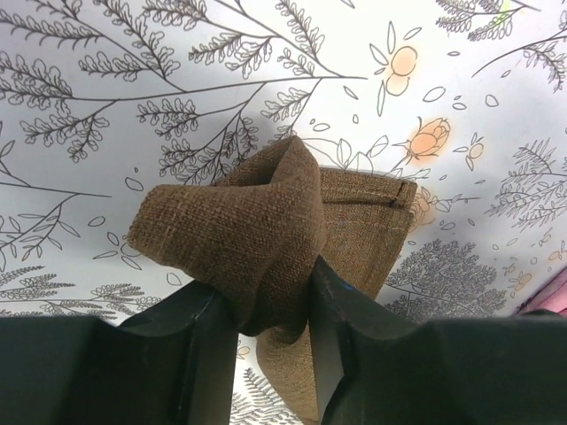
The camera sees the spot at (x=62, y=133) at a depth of 107 mm.
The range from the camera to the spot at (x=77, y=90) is 102 mm.
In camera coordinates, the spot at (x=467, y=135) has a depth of 154 mm.
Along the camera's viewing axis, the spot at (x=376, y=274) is 184 mm out.
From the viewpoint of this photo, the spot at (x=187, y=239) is 102 mm away.
